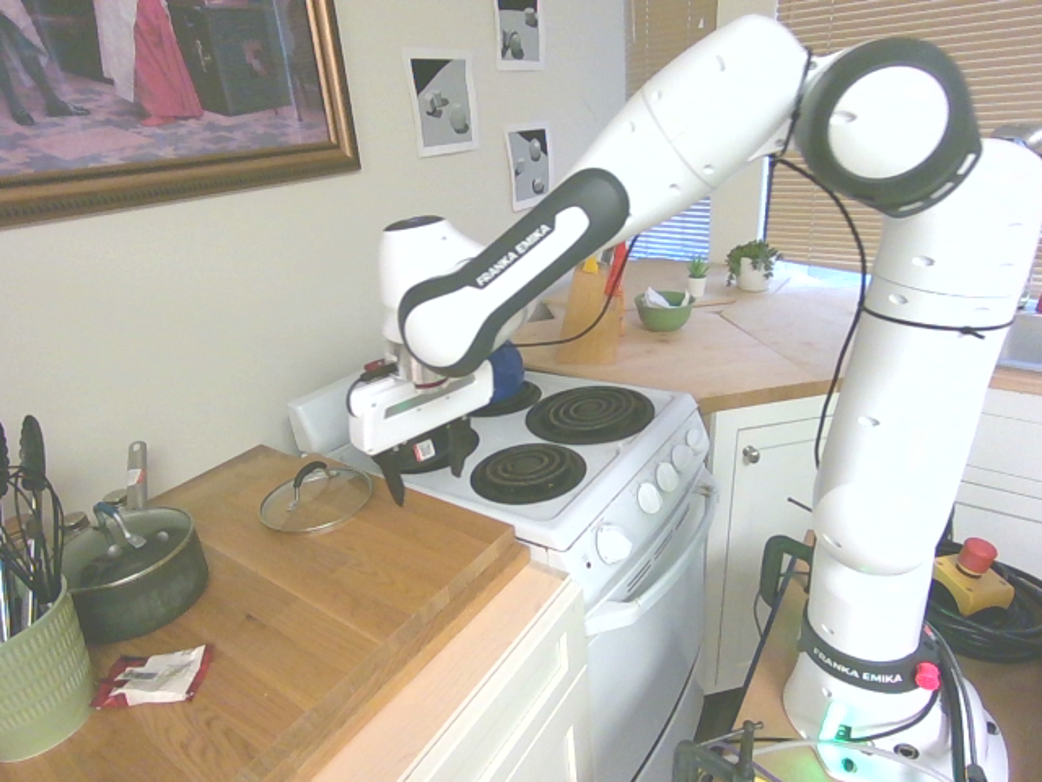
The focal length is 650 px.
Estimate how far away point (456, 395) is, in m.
0.824
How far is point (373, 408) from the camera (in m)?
0.737
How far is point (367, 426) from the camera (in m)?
0.739
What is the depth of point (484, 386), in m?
0.854
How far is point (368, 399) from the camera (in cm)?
73.0
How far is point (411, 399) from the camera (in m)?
0.776
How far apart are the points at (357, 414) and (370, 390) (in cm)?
3.1
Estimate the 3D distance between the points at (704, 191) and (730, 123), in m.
0.066
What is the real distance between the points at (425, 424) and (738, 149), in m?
0.464
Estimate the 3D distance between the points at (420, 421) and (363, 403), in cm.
8.8
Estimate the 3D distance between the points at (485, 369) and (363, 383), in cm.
16.7
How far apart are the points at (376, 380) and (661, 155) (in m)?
0.393
